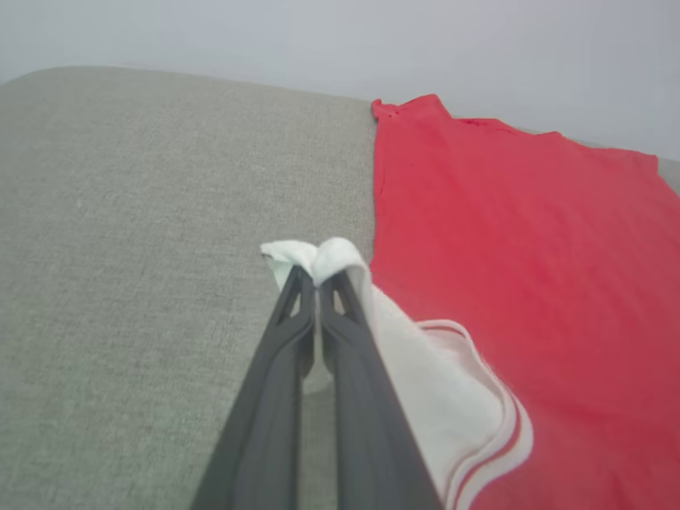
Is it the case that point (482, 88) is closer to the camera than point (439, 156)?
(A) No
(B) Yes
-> (A)
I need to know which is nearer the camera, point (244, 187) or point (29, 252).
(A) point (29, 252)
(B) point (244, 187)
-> (A)
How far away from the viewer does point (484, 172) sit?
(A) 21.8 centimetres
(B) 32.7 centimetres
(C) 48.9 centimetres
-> (B)
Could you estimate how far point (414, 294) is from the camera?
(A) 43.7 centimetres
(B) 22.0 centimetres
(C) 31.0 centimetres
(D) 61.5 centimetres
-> (B)
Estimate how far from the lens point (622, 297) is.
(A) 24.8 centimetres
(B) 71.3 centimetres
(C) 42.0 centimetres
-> (A)
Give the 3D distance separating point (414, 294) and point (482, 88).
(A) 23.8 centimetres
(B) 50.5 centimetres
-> (B)
